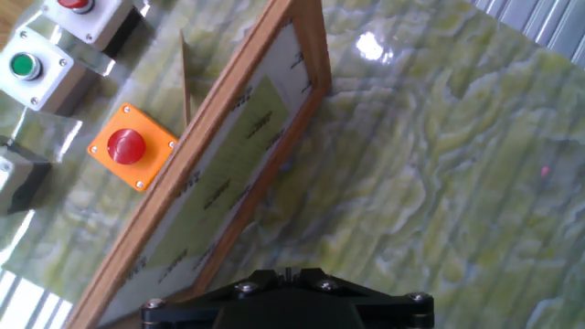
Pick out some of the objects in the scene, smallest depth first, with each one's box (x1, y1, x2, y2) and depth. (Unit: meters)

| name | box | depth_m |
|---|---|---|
| wooden picture frame | [67, 0, 332, 328] | 0.256 |
| orange box red button | [87, 103, 177, 191] | 0.469 |

